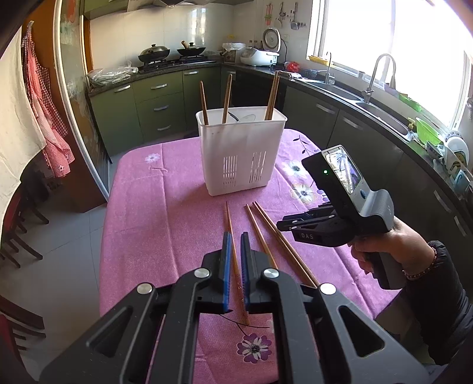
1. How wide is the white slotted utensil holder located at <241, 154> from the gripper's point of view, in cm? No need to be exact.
about 14 centimeters
